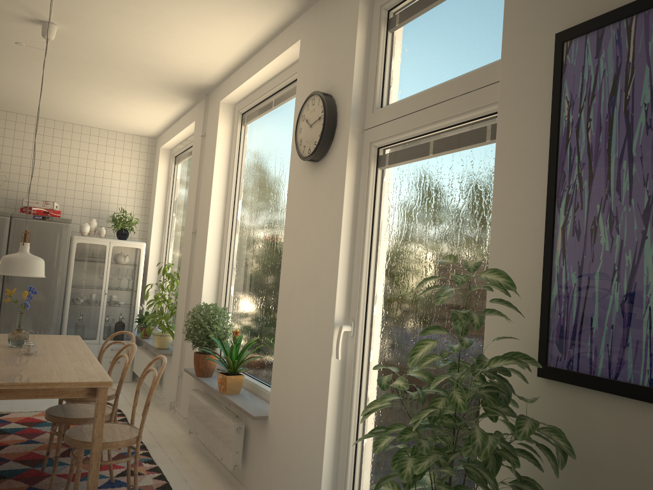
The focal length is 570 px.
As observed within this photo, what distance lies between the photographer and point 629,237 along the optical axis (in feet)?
4.60

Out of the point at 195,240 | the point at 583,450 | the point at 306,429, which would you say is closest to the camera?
the point at 583,450

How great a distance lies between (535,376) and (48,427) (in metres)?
4.10

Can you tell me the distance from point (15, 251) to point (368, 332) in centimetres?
465

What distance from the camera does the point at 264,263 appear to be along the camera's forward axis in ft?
13.1

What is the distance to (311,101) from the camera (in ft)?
9.82

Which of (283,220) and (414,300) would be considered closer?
(414,300)

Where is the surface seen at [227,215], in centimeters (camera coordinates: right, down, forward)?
(-82, -21, 469)

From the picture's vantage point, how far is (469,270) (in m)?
1.58

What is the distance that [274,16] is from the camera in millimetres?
3444

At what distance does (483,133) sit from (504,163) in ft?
1.01

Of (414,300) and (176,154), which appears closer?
(414,300)

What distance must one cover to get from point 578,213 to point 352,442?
158 cm

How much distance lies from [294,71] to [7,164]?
4.14m

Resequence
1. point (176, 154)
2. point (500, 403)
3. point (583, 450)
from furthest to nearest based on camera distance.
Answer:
point (176, 154)
point (583, 450)
point (500, 403)

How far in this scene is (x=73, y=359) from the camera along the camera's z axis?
325 cm

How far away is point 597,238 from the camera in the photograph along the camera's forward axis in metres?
1.48

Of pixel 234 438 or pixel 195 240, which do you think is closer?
pixel 234 438

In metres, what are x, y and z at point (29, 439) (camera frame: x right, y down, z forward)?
(-2.16, 1.44, 4.11)

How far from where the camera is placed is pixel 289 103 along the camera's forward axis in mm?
3886

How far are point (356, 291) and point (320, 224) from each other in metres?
0.43

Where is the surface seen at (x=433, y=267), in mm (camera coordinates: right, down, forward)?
(429, 107, 2260)

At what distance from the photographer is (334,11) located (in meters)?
3.02
